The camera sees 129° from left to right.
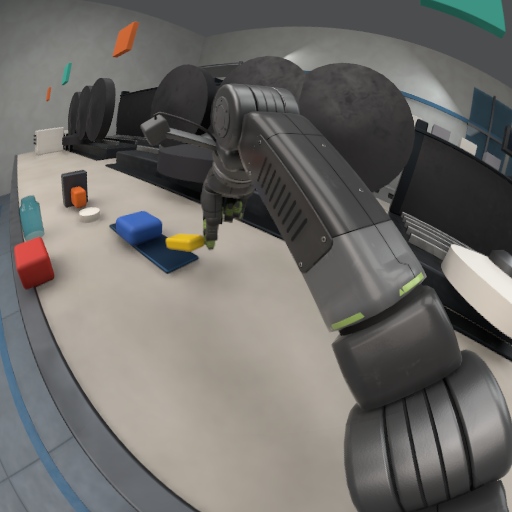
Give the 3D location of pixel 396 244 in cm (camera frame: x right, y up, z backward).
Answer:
(8.3, 0.7, -11.6)

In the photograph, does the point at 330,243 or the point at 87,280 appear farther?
the point at 87,280

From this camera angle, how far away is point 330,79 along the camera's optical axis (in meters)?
0.52

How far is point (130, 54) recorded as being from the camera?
3.04 metres

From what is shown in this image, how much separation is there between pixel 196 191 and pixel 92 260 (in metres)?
0.51

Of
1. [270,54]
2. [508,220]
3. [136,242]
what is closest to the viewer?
[136,242]

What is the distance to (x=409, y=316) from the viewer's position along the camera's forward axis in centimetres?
9.0

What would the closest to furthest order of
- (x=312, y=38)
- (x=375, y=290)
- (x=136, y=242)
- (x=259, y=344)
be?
(x=375, y=290), (x=259, y=344), (x=136, y=242), (x=312, y=38)

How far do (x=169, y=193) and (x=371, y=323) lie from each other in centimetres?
77.6

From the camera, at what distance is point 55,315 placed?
22.1 centimetres

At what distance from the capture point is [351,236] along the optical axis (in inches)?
4.33

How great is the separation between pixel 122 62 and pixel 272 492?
6.06 metres

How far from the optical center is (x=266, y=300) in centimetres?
36.3

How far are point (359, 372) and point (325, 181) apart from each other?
0.357ft

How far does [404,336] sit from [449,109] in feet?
15.67

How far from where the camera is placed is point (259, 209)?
0.67 metres

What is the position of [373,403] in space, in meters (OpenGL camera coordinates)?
(0.064, -0.080, -0.094)

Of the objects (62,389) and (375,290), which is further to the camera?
(62,389)

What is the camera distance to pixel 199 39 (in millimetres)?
4062

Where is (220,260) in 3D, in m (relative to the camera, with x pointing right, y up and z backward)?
(-0.069, -0.009, -0.437)

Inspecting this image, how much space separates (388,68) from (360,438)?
4955 millimetres

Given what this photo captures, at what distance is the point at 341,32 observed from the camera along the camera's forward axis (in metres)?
2.70

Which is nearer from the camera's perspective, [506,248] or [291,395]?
[291,395]
